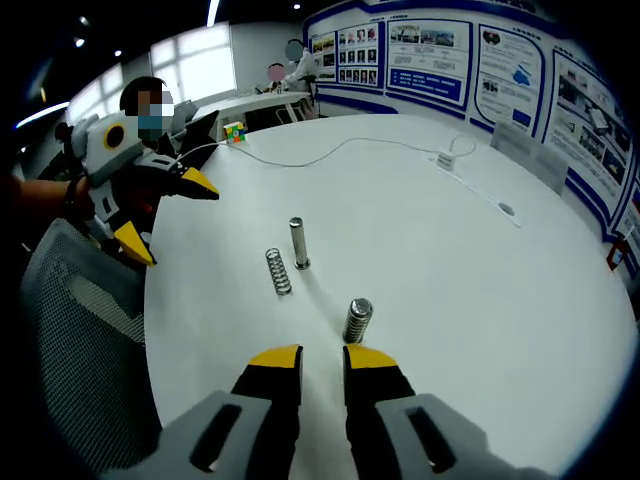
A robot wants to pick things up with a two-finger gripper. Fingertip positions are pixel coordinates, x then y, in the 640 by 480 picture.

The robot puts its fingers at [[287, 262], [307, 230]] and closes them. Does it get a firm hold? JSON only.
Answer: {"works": true}

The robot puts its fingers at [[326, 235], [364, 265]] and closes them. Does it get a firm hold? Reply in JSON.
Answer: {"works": false, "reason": "misses"}

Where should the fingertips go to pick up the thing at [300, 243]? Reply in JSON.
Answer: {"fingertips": [[291, 258], [305, 234]]}

